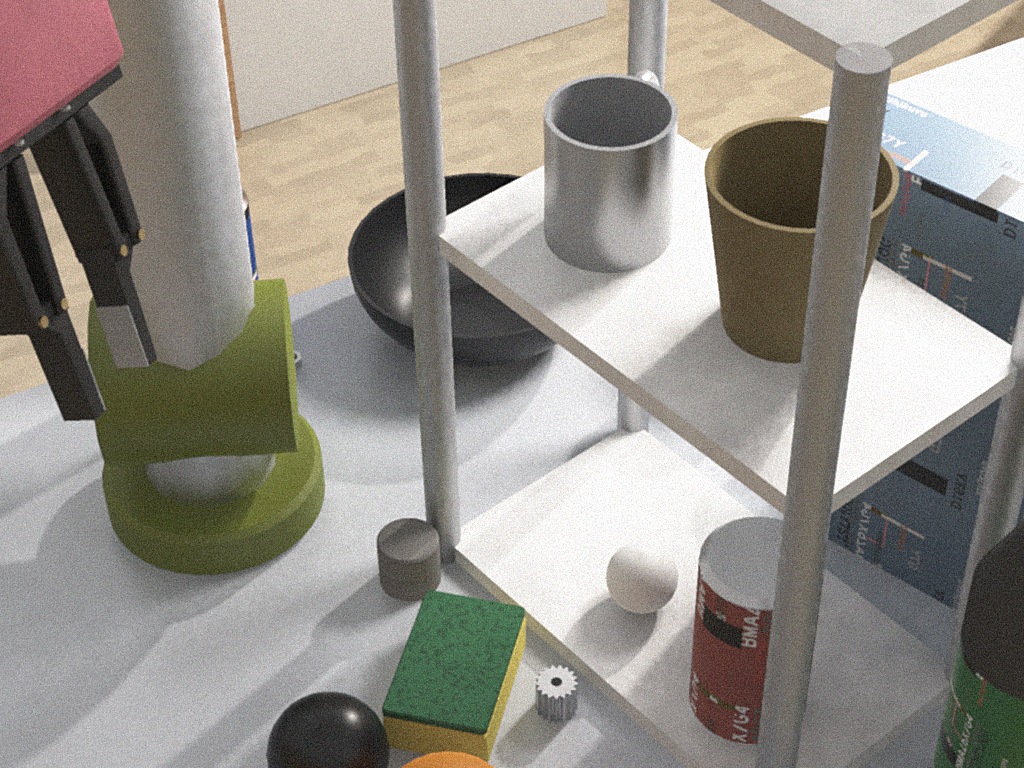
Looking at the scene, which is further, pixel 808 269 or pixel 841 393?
pixel 808 269

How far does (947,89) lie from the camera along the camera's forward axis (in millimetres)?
1591

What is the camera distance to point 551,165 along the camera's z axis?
100.0cm

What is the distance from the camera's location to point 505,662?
1.118 m

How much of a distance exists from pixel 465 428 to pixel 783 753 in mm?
385

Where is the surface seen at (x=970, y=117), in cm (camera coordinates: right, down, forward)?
(36.2, -21.1, 156.2)

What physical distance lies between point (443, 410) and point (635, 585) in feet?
0.494

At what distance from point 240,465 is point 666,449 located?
0.274 metres

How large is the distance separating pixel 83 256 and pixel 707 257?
1.177ft

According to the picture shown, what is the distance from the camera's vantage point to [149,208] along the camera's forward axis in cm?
107.4

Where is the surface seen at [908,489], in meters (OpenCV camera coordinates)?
(0.232, 0.062, 1.156)

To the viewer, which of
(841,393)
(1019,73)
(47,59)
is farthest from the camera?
(1019,73)

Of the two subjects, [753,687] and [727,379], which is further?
[753,687]

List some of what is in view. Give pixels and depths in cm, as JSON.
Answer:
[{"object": "cylinder", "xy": [408, 559], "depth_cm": 117.4}, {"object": "ball", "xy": [642, 576], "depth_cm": 114.3}]

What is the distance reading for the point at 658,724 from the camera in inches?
43.74

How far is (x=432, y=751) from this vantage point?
110.8 cm

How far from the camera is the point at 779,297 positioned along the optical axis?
93.5 cm

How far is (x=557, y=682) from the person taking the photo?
1.127 meters
